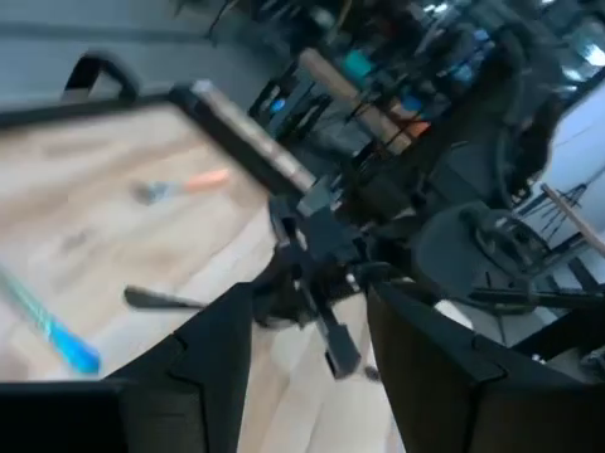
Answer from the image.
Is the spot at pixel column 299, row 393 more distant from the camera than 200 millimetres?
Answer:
Yes
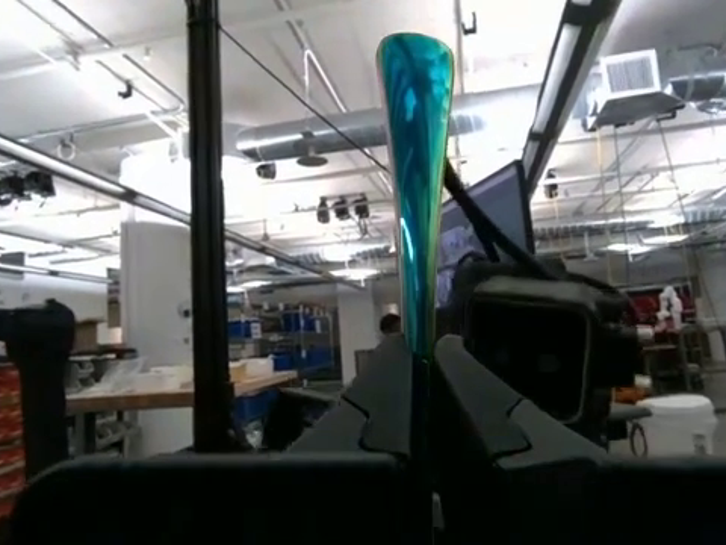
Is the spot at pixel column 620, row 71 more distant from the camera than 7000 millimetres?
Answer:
No
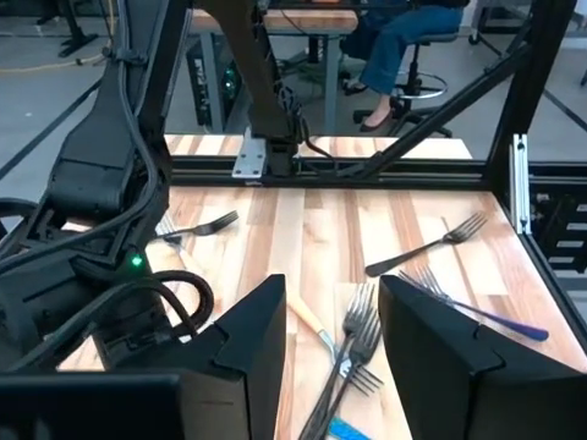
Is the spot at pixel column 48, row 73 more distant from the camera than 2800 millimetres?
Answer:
Yes
